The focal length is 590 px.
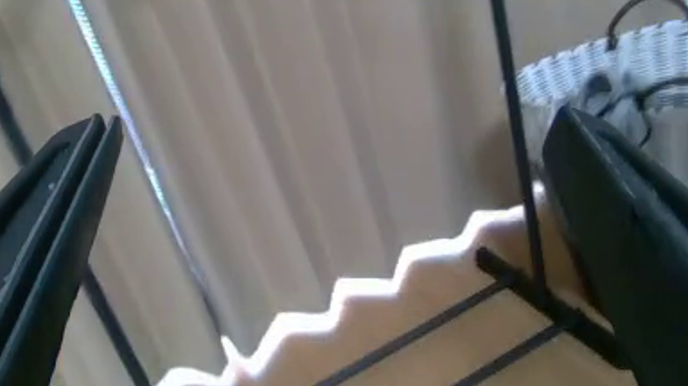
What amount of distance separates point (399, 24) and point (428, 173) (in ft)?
1.13

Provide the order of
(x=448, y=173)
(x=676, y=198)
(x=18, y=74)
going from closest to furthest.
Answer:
(x=676, y=198), (x=18, y=74), (x=448, y=173)

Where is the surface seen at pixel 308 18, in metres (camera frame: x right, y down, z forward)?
(-0.069, -0.319, 1.054)

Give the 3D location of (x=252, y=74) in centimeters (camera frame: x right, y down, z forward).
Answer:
(-17.3, -22.1, 106.8)

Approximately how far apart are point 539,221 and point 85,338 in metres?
0.90

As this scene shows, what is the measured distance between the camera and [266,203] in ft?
3.83

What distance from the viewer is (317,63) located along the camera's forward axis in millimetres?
1095

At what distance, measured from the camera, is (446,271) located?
1.37 meters

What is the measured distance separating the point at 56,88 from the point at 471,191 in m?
0.92

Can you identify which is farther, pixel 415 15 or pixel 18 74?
pixel 415 15

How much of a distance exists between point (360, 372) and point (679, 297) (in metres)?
1.09

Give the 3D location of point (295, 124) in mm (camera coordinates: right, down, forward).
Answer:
(-100, -138, 1155)

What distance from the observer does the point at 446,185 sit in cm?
136.5

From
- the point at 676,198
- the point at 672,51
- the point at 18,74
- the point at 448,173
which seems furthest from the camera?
the point at 448,173

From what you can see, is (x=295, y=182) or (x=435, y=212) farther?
(x=435, y=212)

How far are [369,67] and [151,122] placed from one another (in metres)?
0.44

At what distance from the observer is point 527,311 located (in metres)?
1.22

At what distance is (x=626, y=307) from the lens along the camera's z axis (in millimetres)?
175

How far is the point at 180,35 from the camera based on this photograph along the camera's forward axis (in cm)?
98.6

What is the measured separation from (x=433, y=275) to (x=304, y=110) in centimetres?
49.8

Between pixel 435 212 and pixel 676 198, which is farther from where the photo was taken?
pixel 435 212

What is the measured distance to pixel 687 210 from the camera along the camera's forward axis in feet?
0.55

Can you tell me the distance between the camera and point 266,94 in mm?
1108
